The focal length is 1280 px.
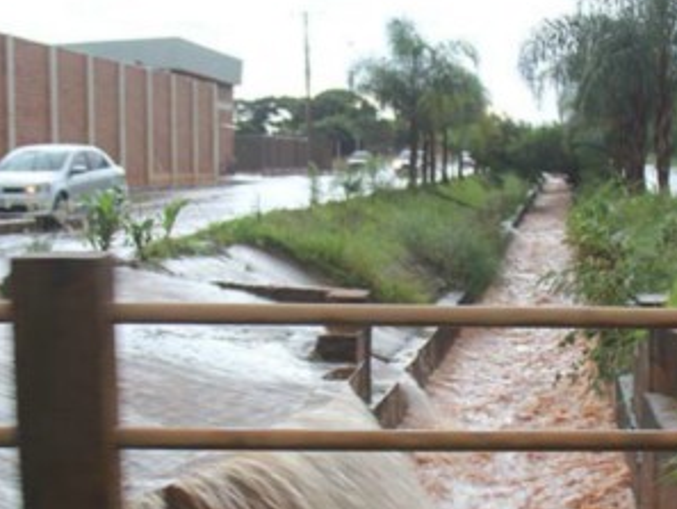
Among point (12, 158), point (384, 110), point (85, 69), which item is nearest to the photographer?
point (12, 158)

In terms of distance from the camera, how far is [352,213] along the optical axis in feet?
74.4

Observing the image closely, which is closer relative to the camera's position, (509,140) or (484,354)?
(484,354)

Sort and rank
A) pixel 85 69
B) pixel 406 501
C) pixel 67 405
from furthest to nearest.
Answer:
pixel 85 69 → pixel 406 501 → pixel 67 405

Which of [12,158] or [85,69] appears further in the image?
[85,69]

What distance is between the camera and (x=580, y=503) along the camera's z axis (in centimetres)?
886

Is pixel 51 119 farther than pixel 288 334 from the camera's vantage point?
Yes

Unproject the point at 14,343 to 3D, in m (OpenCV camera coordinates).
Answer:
(-0.72, 0.20, 2.92)

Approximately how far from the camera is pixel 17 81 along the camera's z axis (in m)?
39.8

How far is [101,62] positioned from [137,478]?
4241cm

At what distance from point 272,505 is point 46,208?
1700cm

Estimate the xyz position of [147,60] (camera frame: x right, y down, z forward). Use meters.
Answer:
(-10.25, -10.40, 71.21)

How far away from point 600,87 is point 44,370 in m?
22.3

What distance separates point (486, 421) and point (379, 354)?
1.39 meters

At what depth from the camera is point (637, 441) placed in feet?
9.54

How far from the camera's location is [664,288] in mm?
12232

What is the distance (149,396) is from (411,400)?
442 centimetres

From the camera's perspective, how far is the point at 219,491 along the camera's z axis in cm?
550

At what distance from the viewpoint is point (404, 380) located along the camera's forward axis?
470 inches

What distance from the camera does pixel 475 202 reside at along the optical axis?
35204mm

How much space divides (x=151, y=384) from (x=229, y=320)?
5.21 metres

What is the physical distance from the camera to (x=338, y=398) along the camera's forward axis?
8.29 m

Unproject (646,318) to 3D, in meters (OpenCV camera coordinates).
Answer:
(0.71, 0.14, 2.88)
